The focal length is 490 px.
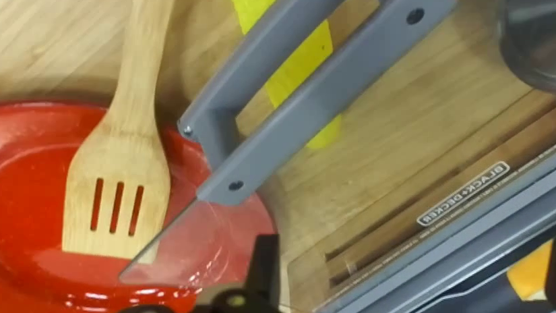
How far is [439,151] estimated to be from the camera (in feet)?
1.143

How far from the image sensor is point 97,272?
413mm

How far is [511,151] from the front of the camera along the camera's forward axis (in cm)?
30.4

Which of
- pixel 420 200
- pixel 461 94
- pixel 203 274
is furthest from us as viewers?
pixel 203 274

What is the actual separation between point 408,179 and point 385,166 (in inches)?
0.94

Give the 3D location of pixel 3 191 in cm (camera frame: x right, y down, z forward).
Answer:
(-18.1, 2.4, 34.6)

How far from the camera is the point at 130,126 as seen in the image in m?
0.282

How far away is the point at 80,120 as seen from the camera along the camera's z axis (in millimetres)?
299

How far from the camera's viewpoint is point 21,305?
0.420 metres

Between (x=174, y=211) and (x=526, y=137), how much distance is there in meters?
0.246

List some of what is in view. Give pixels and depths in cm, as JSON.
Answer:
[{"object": "lowered toaster oven door", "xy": [329, 86], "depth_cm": 18.6}]

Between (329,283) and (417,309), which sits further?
(329,283)

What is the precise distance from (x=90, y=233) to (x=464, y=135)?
0.848 ft

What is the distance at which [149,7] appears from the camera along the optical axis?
24.5 centimetres

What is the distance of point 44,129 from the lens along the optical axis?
0.302 m

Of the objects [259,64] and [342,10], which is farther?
[342,10]

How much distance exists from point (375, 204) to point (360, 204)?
0.011 m

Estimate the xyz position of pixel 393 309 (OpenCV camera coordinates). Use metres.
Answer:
(0.082, 0.109, 0.338)
